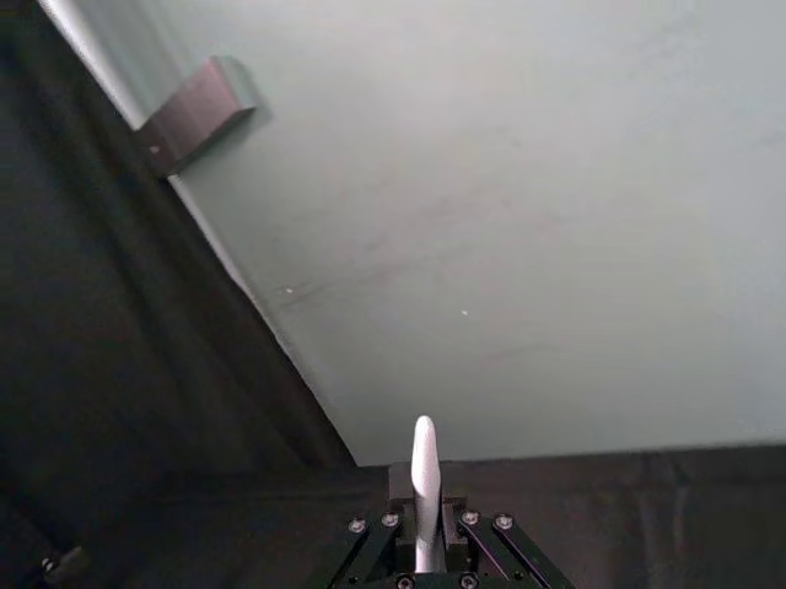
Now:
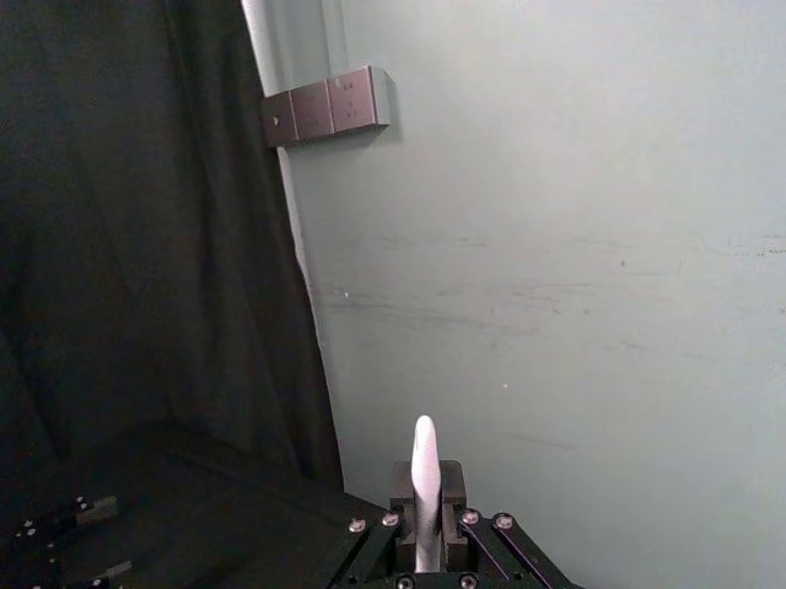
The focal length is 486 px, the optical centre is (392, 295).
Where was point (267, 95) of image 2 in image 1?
[136, 127]
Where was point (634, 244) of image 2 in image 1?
[517, 117]
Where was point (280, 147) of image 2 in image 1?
[172, 176]
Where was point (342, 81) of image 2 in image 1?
[193, 82]
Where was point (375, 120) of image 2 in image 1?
[237, 107]
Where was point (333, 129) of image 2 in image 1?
[205, 133]
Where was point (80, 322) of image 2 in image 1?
[34, 412]
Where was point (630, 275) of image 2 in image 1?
[527, 149]
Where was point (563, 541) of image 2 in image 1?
[582, 439]
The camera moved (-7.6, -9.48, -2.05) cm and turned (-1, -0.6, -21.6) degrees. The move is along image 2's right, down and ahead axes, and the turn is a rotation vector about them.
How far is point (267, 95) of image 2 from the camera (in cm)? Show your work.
Same point in image 1: (136, 127)
Lens distortion: small
Corrected for the turn = (136, 127) rotated by (1, 0.6, 21.6) degrees = (222, 36)
Disparity in y = 36 - 95 = -59 px
Pixels from centre = 36 - 295 = -259 px
Depth = (focal length · move down - pixels from centre · move ahead) / disparity = (486 · (-9.48) - (-259) · (-2.05)) / (-59) = (-4607.28 - 530.95) / (-59) = -5138.23 / (-59) = 87.1 cm
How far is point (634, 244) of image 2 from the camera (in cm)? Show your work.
Same point in image 1: (517, 117)
Lens distortion: small
Corrected for the turn = (517, 117) rotated by (1, 0.6, 21.6) degrees = (582, 167)
Disparity in y = 167 - 244 = -77 px
Pixels from centre = 167 - 295 = -128 px
Depth = (focal length · move down - pixels from centre · move ahead) / disparity = (486 · (-9.48) - (-128) · (-2.05)) / (-77) = (-4607.28 - 262.4) / (-77) = -4869.68 / (-77) = 63.2 cm
